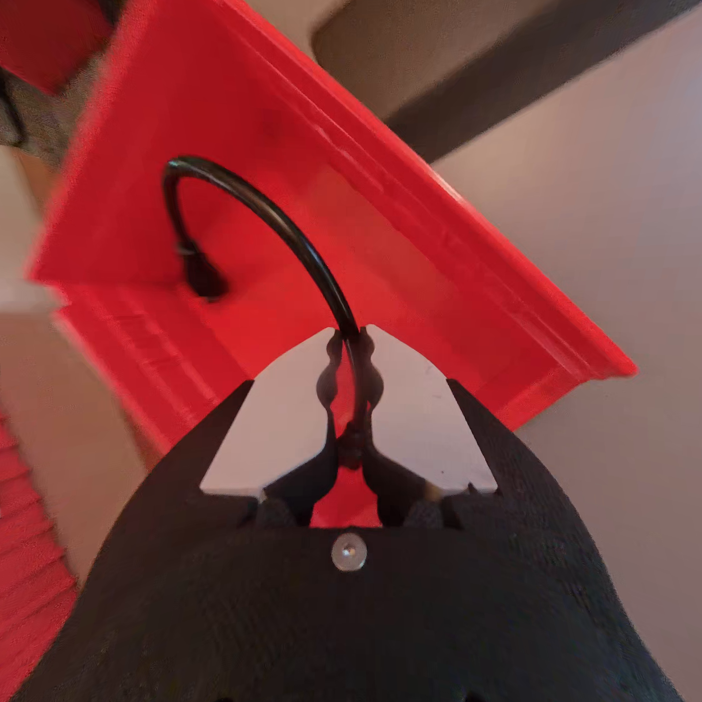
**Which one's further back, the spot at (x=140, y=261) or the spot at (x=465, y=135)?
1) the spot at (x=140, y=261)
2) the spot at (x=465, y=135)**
1) the spot at (x=140, y=261)

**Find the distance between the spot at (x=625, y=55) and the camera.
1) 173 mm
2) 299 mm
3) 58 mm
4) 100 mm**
1) 173 mm

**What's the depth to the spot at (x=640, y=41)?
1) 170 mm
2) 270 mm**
1) 170 mm

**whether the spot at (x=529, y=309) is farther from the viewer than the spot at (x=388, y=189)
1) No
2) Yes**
1) No

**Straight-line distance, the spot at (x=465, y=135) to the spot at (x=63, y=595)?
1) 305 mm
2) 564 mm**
2) 564 mm

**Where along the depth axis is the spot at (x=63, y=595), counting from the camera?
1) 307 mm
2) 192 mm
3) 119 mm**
1) 307 mm

